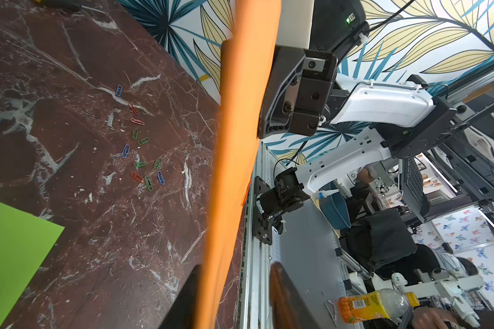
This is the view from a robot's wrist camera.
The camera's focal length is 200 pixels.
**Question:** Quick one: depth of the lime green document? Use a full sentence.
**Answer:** Relative to the camera, the lime green document sits at a depth of 21.0cm.

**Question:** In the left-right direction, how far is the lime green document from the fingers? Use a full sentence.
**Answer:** The side-to-side move that centers the gripper on the lime green document is 24.5cm to the left.

